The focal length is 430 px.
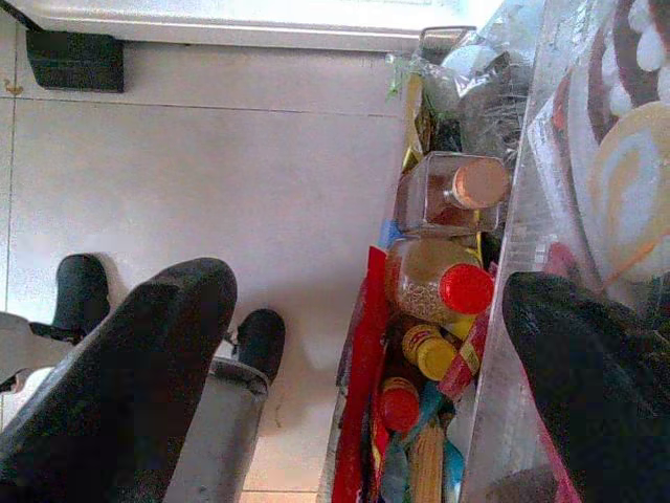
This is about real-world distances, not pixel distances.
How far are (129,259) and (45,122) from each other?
0.746 feet

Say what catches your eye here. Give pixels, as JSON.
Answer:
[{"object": "bottom door rack", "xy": [503, 347]}]

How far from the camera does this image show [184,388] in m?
0.075

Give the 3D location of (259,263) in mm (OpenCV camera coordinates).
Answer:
(-114, 27, 636)

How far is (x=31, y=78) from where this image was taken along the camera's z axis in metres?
0.600

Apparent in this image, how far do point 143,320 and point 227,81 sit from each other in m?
0.619

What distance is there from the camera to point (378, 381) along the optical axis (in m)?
0.380

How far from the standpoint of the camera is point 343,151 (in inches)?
24.71

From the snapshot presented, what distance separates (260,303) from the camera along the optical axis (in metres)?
0.644

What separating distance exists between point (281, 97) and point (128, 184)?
255mm

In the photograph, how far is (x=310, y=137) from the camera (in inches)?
24.64

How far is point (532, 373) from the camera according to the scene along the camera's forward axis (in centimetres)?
8.8

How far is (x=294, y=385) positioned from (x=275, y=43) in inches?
19.76

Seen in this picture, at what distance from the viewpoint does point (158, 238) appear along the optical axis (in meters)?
0.623

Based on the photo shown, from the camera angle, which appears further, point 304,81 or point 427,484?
point 304,81

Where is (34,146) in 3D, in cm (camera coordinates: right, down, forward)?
(-43.4, -14.3, 61.0)

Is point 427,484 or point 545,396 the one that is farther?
point 427,484

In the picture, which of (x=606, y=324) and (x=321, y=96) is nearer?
(x=606, y=324)
